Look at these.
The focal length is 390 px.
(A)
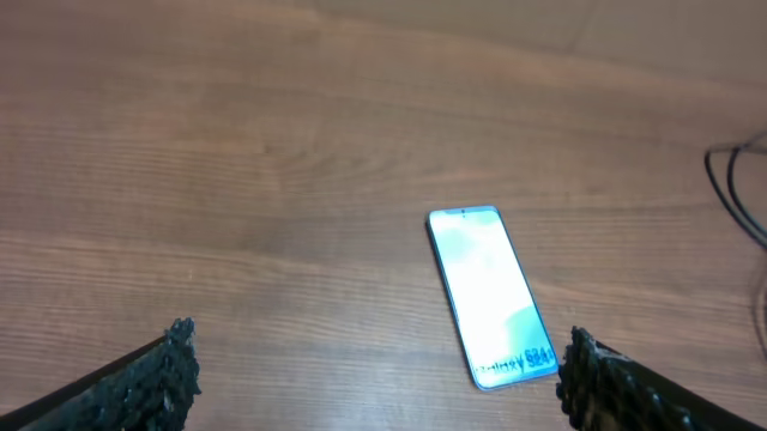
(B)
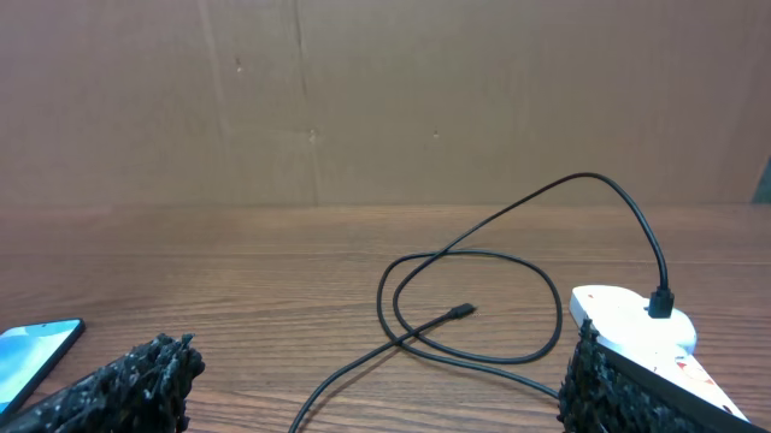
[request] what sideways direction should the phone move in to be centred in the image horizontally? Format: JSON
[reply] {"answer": "right"}
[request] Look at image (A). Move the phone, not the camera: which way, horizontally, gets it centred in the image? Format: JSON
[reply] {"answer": "left"}
